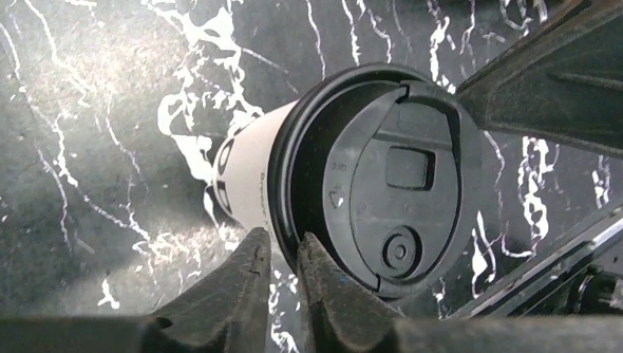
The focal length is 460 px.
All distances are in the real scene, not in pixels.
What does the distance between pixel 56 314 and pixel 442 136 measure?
0.636ft

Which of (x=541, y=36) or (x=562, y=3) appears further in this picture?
(x=562, y=3)

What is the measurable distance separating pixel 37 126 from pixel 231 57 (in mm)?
104

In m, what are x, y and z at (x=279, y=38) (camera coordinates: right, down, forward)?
(-0.019, -0.080, 0.265)

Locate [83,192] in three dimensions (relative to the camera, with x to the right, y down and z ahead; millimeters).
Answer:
(-111, 8, 216)

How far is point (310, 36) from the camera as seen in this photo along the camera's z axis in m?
0.276

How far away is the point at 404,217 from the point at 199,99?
13.8 cm

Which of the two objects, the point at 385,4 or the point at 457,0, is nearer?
the point at 385,4

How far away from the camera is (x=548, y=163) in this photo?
0.398 m

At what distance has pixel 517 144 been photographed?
0.376m

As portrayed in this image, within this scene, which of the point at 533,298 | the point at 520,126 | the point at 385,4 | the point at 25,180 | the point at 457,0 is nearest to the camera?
the point at 520,126

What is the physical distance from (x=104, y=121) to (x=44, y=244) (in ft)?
0.214

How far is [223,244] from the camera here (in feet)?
0.832

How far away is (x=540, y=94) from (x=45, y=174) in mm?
210

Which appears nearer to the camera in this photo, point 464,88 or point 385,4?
point 464,88

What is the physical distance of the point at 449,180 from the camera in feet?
0.546

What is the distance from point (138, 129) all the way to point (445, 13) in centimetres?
22.8

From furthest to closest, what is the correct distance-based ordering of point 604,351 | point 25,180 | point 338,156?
point 25,180 > point 338,156 > point 604,351

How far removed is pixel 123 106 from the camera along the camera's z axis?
0.224 metres

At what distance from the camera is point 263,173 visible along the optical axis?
165 millimetres

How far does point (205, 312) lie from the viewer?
80mm

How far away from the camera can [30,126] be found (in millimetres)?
204

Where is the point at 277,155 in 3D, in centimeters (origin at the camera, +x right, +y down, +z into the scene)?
(-1.1, -0.7, 14.9)
